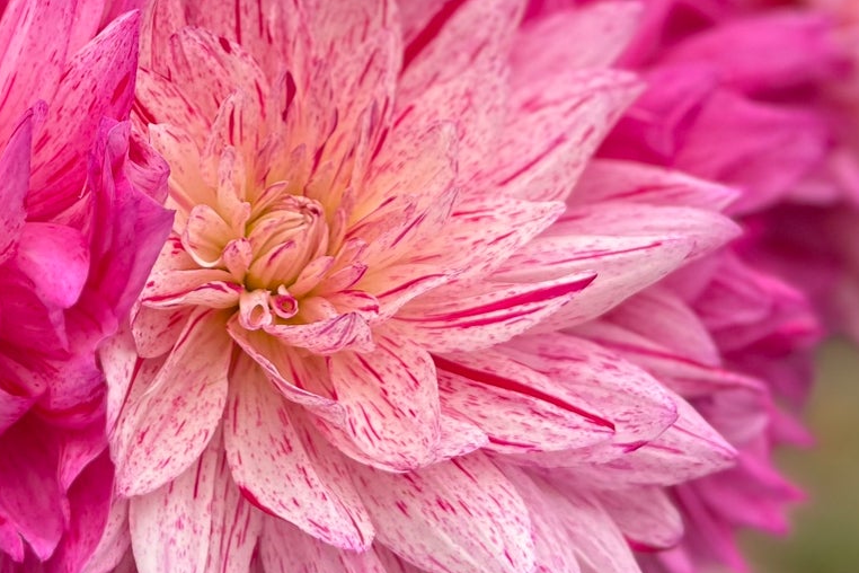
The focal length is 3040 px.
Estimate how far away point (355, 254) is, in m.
0.70
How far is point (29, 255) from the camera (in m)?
0.66
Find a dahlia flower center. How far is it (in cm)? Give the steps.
Position in the image: (268, 252)
Opposite edges: (183, 229), (345, 272)
Apparent span = sqrt((345 - 183)^2 + (272 - 229)^2) = 168 px
Physical span ≈ 3.9 cm
Depth = focal length * physical span / apparent span = 3040 * 3.9 / 168 = 70.6 cm
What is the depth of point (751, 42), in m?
0.77
